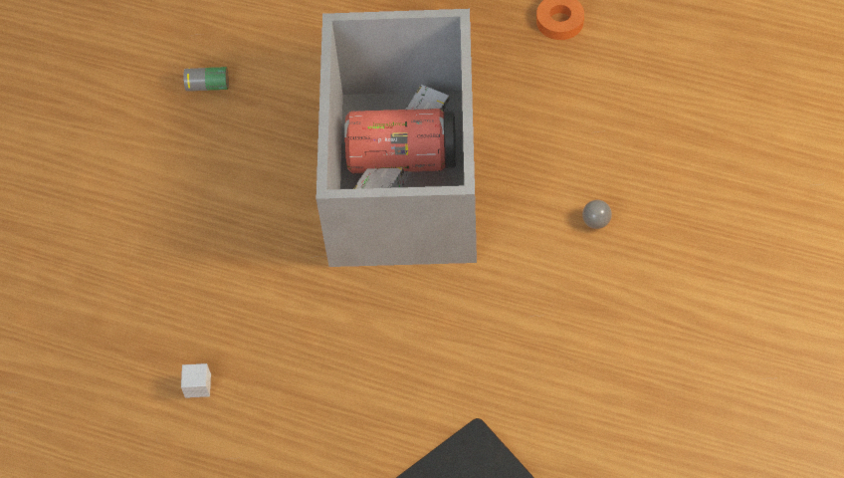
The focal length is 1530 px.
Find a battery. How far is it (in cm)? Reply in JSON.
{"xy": [206, 79], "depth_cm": 221.5}
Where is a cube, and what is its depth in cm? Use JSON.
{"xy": [195, 380], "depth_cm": 196.0}
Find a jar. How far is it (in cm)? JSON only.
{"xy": [400, 139], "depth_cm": 208.0}
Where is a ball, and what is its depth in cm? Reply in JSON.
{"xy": [596, 214], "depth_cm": 205.8}
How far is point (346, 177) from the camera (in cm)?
214.7
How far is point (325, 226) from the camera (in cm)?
198.8
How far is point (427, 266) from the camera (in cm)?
207.0
